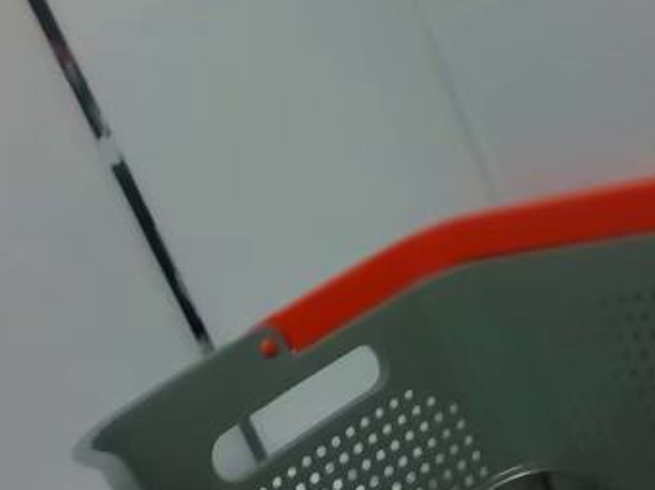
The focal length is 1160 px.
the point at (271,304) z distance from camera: 877 mm
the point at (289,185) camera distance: 804 mm
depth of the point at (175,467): 565 mm
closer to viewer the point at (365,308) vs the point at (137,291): the point at (365,308)
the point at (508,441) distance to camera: 653 mm
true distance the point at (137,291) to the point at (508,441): 415 mm
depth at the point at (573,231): 575 mm
